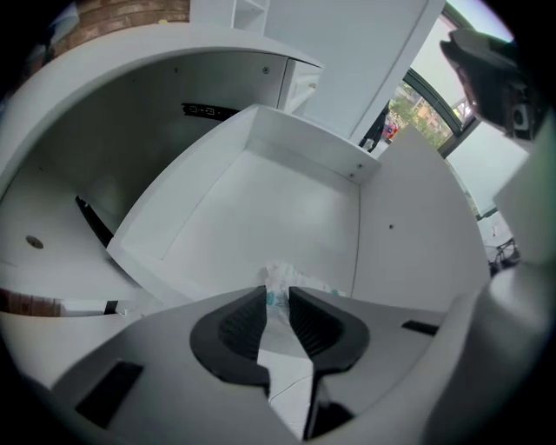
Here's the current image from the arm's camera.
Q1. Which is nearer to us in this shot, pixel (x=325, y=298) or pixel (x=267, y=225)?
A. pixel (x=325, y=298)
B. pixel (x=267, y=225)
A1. A.

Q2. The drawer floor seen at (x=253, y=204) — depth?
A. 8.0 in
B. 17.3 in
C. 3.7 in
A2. A.

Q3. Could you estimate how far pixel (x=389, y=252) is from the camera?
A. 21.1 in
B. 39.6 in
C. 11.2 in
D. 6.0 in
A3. D.

